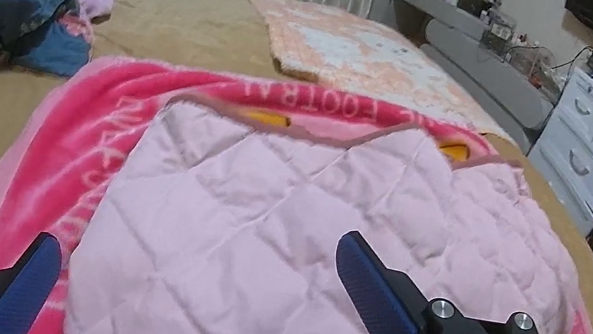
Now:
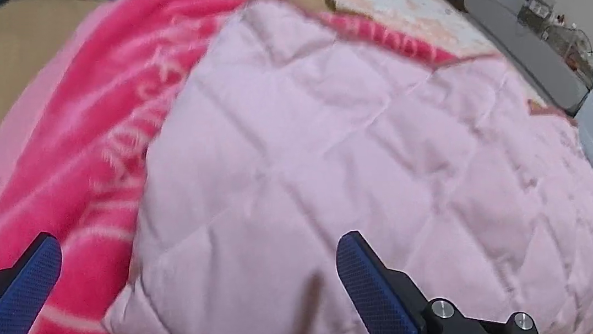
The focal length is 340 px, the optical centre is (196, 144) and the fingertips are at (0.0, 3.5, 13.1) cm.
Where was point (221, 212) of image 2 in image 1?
[119, 306]
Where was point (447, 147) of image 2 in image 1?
[328, 240]
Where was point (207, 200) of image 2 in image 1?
[110, 297]
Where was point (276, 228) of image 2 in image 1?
[158, 316]
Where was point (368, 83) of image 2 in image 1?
[269, 177]
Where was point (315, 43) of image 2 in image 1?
[227, 139]
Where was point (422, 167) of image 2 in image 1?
[301, 260]
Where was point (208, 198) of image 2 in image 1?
[110, 295]
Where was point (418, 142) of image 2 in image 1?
[300, 237]
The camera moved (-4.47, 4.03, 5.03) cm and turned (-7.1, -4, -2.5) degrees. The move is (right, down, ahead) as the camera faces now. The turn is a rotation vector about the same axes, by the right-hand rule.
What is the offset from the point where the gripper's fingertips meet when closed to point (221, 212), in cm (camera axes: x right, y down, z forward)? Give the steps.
Match in image 1: (119, 306)
Lens distortion: too large to triangulate
Estimated depth ≈ 14.1 cm
Right of the camera = (x - centre x) × depth / focal length = (221 - 196) × 14.1 / 340 = 1.0 cm
Down from the camera = (y - centre y) × depth / focal length = (212 - 144) × 14.1 / 340 = 2.8 cm
From the fingertips = (right, down, depth) - fingertips = (1.0, 2.8, 14.1) - (0.0, 3.5, 13.1) = (1.0, -0.7, 1.0) cm
Between the fingers? maybe
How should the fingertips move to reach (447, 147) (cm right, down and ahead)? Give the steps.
Match in image 1: (328, 240)
Lens distortion: too large to triangulate
Estimated depth ≈ 16.6 cm
Right of the camera ≈ 15.4 cm
Down from the camera ≈ 0.2 cm
From the fingertips = (right, down, depth) - fingertips = (15.4, 0.2, 16.6) - (0.0, 3.5, 13.1) = (15.4, -3.3, 3.5) cm
Between the fingers? no
